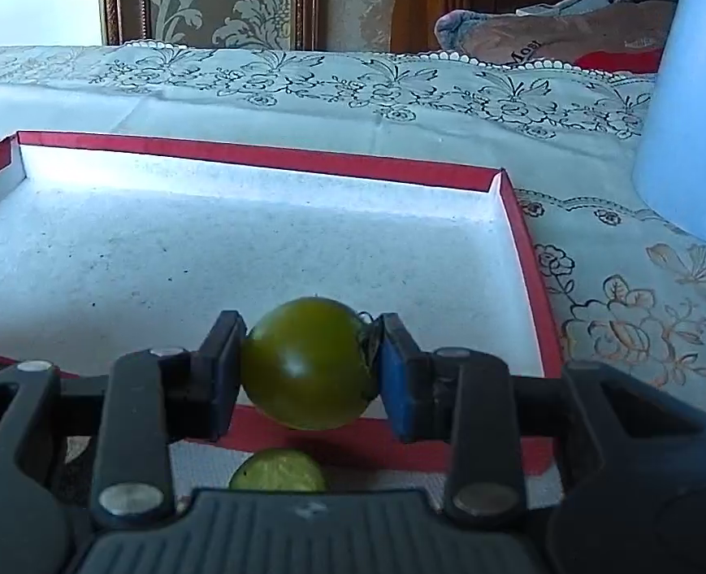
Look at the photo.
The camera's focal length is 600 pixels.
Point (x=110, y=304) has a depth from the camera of 27.5 cm.
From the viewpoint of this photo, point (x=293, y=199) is 35.3 cm away.
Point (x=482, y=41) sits 104.8 cm from the camera.
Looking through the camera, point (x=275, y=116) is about 46.9 cm away.
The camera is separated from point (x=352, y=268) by 30.9 cm.
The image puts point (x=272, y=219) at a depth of 34.0 cm.
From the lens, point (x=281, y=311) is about 13.3 cm away.
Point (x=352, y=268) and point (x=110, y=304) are 12.1 cm apart.
